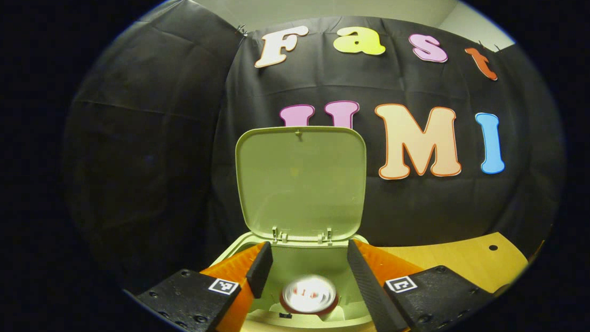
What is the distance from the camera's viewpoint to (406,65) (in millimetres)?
462

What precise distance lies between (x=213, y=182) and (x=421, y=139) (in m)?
0.89

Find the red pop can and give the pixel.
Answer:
[310, 295]

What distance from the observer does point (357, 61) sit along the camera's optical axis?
20.90 inches

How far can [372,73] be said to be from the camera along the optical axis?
51.6 cm

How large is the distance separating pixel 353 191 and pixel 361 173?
0.108ft

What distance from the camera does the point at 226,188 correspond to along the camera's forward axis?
0.75 metres

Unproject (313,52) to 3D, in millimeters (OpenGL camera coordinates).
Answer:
(67, 560, -585)

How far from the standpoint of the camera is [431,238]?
479 millimetres

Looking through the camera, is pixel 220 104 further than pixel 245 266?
Yes

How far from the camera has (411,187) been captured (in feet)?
1.63

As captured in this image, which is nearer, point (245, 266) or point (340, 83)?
point (245, 266)

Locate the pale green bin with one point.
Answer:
(290, 328)

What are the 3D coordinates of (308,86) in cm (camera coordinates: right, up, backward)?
(4.7, 35.2, -60.1)

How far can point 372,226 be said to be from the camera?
573 millimetres

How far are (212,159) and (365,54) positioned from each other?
2.765 ft

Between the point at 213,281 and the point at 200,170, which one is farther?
the point at 200,170

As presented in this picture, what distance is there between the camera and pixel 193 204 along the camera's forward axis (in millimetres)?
606

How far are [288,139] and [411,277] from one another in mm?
214
